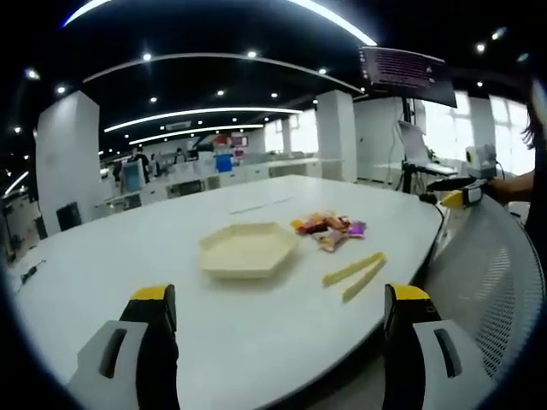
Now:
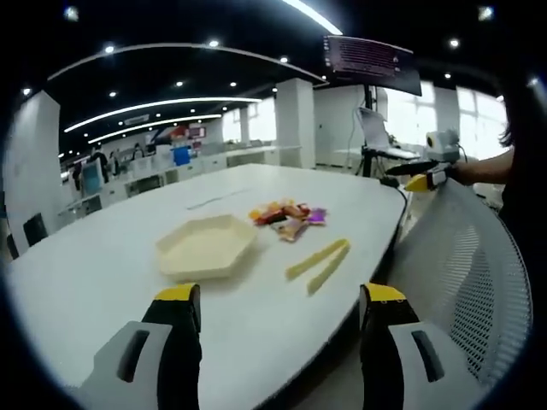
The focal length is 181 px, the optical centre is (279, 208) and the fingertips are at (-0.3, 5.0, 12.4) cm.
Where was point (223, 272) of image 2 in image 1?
[263, 274]
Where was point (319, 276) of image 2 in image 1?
[354, 286]
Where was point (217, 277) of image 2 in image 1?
[256, 278]
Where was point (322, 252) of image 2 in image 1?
[359, 263]
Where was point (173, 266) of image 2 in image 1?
[215, 264]
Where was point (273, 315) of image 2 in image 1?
[307, 318]
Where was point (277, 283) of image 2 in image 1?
[314, 288]
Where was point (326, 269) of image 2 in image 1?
[361, 279]
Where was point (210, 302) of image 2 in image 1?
[248, 302]
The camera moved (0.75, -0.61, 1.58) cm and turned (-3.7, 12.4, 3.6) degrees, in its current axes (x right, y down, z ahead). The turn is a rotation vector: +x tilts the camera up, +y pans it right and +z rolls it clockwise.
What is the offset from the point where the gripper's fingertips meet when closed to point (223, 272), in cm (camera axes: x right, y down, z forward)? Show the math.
Same point in image 1: (263, 274)
Lens distortion: small
Corrected for the turn = (263, 274) rotated by (3.7, -12.4, -3.6) degrees = (227, 266)
Parallax in y = 266 - 272 = -6 px, too small to triangulate
Estimated depth ≈ 25.2 cm
Right of the camera ≈ -8.5 cm
Down from the camera ≈ 9.8 cm
From the fingertips = (right, down, depth) - fingertips = (-8.5, 9.8, 25.2) - (-0.3, 5.0, 12.4) = (-8.2, 4.8, 12.8) cm
Is that point where the fingertips would close? no
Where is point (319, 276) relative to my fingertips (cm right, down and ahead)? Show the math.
Same point in image 1: (354, 286)
Lens distortion: too large to triangulate
Estimated depth ≈ 24.4 cm
Right of the camera ≈ 5.7 cm
Down from the camera ≈ 9.9 cm
From the fingertips = (right, down, depth) - fingertips = (5.7, 9.9, 24.4) - (-0.3, 5.0, 12.4) = (6.0, 4.9, 12.0) cm
Is that point where the fingertips would close? no
